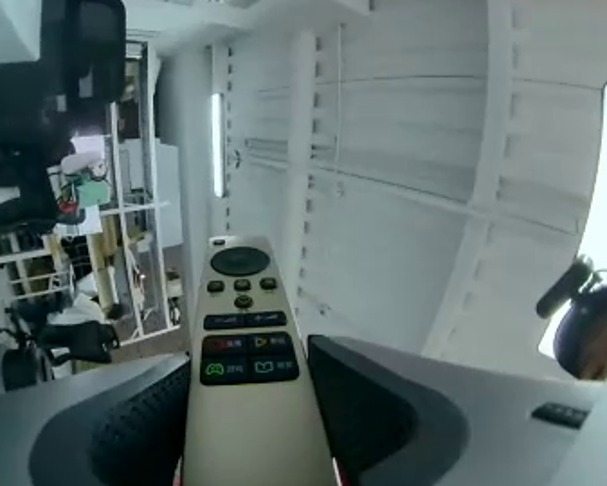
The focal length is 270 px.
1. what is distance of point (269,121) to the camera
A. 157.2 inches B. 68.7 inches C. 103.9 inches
C. 103.9 inches
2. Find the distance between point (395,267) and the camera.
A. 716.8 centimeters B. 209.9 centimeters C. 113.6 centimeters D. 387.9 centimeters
B. 209.9 centimeters
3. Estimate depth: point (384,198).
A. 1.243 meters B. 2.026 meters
B. 2.026 meters
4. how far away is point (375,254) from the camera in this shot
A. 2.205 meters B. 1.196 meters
A. 2.205 meters
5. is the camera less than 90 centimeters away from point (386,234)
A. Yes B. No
B. No
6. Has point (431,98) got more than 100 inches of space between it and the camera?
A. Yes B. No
B. No
